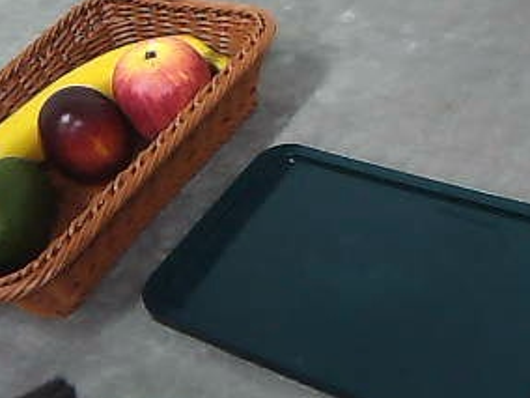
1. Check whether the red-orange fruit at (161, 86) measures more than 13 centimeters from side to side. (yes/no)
no
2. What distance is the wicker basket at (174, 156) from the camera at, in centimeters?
I'd say 56.4 centimeters.
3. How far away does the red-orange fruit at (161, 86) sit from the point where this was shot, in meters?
It's roughly 0.576 meters from the lens.
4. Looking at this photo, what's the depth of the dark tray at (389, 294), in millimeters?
Estimated at 493 millimeters.
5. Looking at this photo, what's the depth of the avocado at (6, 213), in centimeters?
Estimated at 53.1 centimeters.
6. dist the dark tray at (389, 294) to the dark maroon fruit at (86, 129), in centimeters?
Close to 24.2 centimeters.
